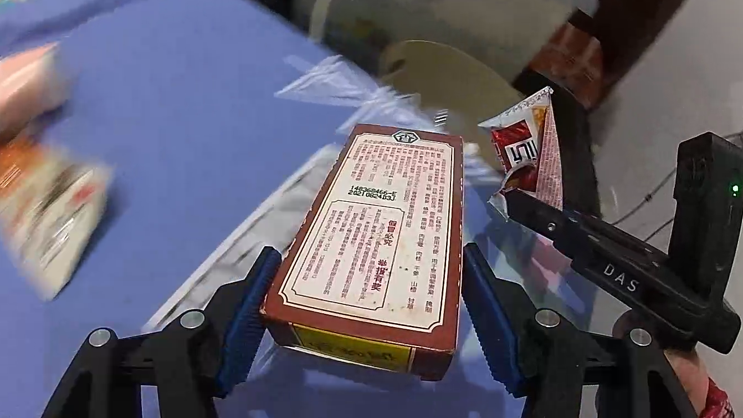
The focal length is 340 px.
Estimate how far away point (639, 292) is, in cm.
12.9
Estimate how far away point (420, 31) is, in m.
0.484
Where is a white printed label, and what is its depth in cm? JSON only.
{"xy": [372, 256], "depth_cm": 10.7}
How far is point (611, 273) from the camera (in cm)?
14.2
